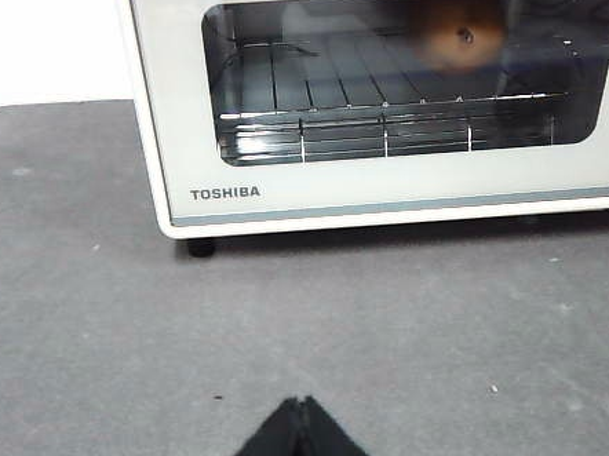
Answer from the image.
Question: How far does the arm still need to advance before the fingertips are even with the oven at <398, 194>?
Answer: about 0.277 m

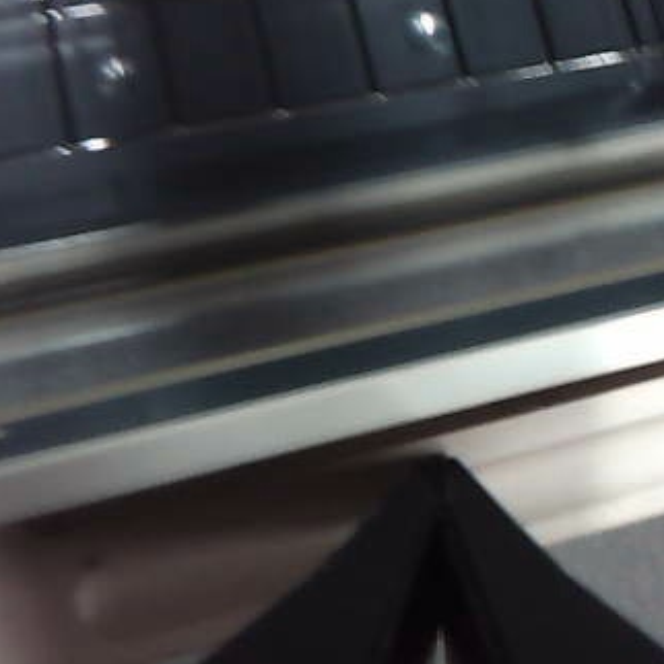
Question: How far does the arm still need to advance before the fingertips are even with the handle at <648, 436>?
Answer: about 0.034 m

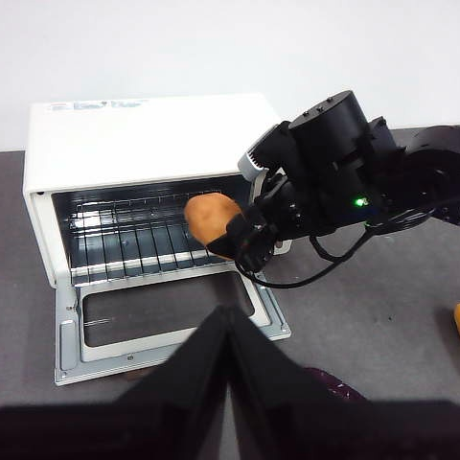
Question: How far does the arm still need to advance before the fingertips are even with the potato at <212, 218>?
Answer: about 0.385 m

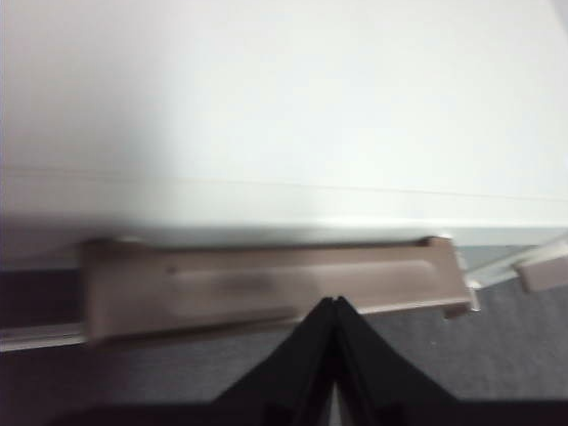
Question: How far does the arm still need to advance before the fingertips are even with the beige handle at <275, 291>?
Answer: about 0.018 m

